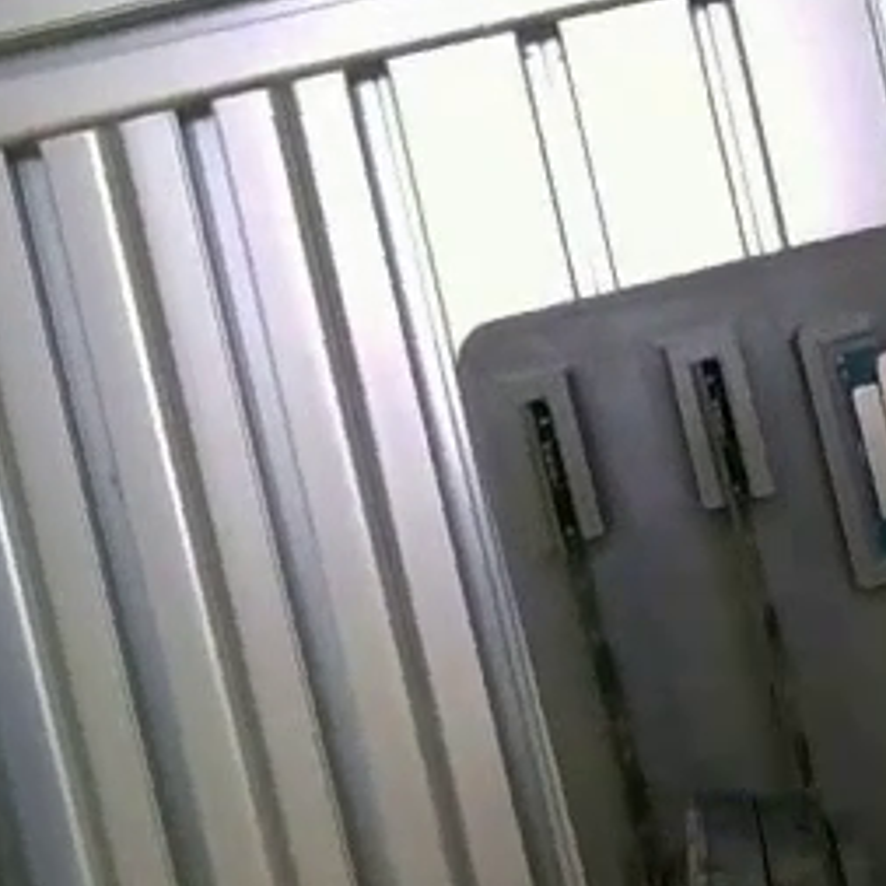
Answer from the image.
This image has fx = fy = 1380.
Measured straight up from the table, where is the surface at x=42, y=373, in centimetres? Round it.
0 cm.
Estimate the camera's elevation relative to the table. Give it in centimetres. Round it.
31 cm.
